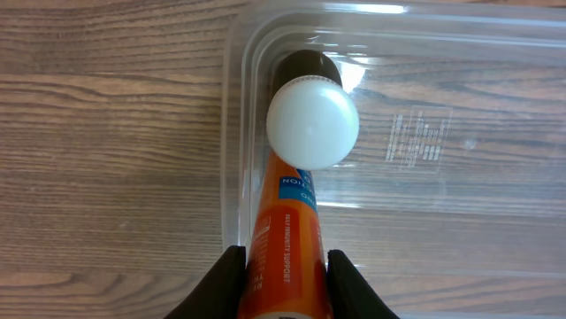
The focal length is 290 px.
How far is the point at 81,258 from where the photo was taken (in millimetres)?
236

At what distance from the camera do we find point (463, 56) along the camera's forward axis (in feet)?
0.634

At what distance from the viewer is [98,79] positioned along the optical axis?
19.4cm

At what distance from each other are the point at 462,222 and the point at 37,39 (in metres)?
0.336

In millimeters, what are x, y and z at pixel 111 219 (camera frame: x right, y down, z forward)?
(-136, 47, 226)

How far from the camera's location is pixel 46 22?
184 millimetres

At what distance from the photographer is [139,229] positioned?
0.750 feet

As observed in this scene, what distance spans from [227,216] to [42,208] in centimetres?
14.5

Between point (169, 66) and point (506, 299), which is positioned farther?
point (506, 299)

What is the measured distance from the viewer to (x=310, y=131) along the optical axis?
88 millimetres

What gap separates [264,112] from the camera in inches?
7.99

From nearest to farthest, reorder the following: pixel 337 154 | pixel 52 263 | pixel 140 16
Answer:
pixel 337 154
pixel 140 16
pixel 52 263

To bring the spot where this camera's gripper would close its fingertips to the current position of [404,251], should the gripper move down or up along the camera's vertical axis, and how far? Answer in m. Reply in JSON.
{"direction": "down", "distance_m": 0.042}

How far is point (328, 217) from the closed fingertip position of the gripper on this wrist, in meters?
0.138

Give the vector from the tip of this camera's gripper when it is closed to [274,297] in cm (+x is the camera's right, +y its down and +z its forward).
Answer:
(-0.1, 0.0, -2.4)

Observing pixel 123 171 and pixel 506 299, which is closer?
pixel 123 171

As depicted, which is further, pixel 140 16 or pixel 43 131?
pixel 43 131

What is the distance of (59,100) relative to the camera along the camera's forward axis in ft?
0.651

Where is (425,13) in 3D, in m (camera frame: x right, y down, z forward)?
(0.092, -0.095, 0.186)

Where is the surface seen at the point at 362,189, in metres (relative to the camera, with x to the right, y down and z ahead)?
(0.060, 0.022, 0.221)

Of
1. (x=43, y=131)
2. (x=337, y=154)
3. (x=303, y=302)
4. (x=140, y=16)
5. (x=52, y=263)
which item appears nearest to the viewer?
(x=303, y=302)

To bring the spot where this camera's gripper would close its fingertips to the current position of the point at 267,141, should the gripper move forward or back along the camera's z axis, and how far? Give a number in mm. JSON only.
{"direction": "forward", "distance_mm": 113}

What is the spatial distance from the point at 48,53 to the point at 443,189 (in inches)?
11.73

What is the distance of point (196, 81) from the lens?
196 mm

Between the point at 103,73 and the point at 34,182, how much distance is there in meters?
0.104

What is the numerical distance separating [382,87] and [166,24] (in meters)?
0.150

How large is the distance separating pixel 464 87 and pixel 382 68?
0.061 metres
